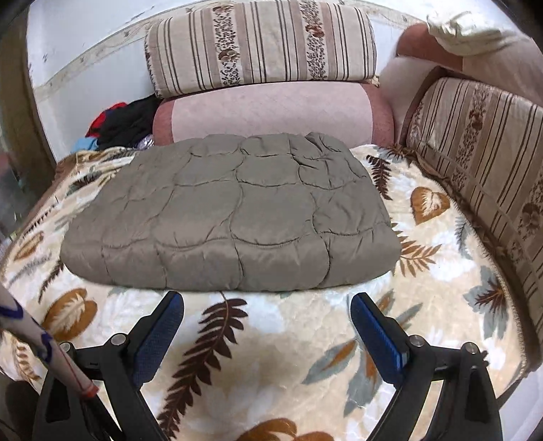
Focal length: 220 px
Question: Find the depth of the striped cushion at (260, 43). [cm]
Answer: ~51.2 cm.

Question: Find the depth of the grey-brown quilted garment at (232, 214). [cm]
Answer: ~25.7 cm.

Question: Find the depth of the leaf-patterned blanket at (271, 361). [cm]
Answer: ~21.1 cm.

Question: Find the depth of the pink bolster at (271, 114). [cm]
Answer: ~58.9 cm.

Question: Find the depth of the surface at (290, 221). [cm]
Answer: ~25.5 cm.

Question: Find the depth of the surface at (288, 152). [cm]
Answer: ~38.4 cm.

